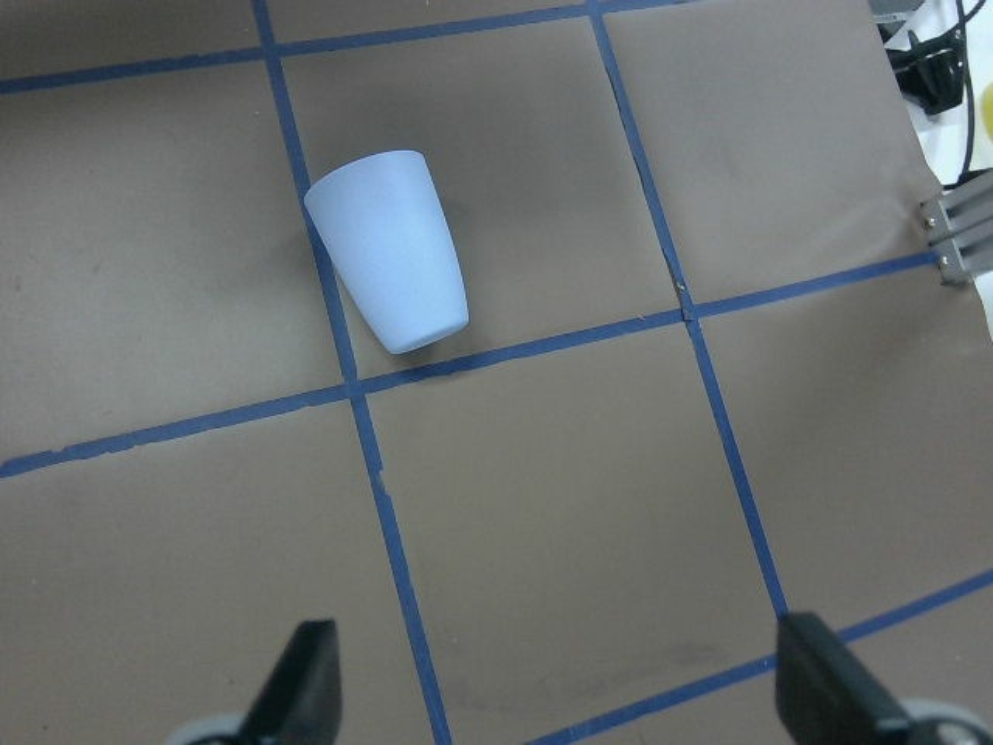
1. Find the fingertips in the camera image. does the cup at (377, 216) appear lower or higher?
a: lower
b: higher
b
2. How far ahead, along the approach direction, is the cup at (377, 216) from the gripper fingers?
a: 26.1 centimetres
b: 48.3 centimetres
a
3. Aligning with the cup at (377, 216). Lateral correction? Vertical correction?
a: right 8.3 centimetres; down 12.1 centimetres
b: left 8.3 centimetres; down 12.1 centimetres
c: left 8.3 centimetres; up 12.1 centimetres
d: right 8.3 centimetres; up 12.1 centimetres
c
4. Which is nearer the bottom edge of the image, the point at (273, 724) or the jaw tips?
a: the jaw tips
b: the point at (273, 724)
b
